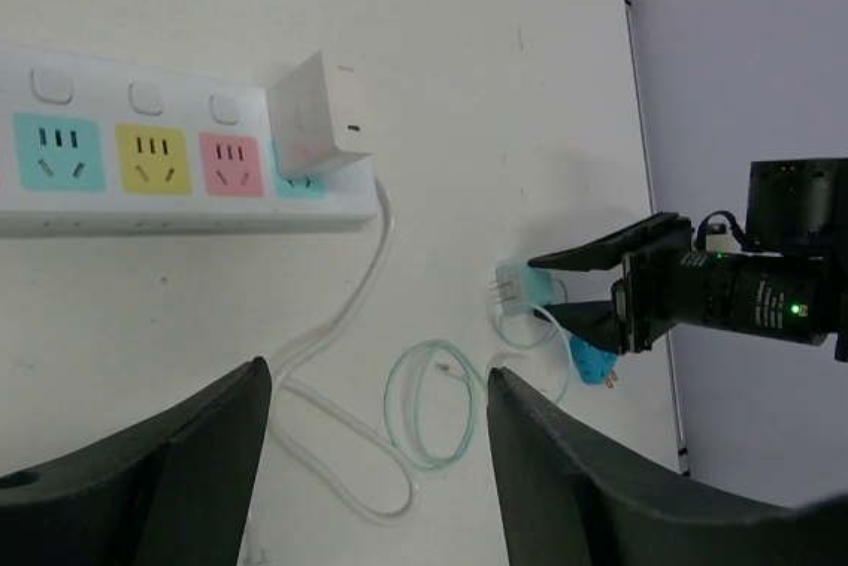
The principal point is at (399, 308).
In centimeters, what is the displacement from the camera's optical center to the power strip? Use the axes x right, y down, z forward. (-15.5, -7.4, 25.5)
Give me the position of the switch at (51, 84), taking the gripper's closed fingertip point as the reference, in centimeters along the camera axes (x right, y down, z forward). (-14.9, -11.7, 10.8)
